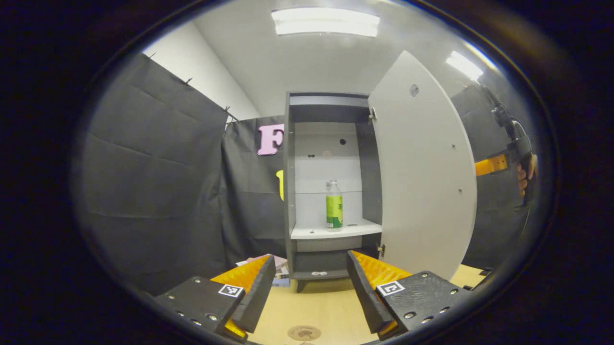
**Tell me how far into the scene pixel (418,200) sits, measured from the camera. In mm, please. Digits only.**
316

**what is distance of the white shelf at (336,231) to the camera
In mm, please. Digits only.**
545

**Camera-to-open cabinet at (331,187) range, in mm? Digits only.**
590

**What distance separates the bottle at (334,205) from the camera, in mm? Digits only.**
559

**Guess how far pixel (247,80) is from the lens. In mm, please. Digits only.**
2066

